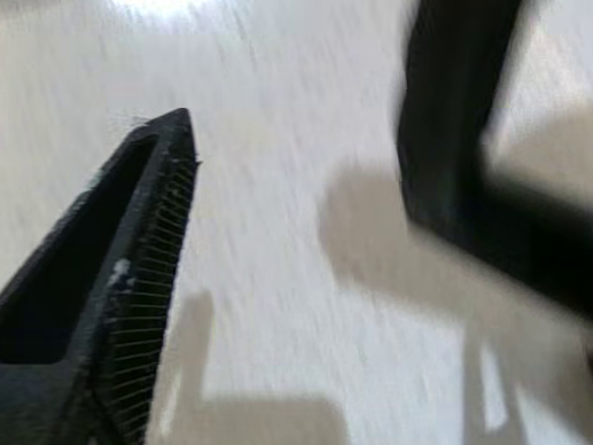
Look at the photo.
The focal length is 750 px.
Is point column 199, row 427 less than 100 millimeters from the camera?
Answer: Nope.
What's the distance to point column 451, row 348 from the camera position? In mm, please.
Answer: 242
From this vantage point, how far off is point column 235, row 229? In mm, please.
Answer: 278
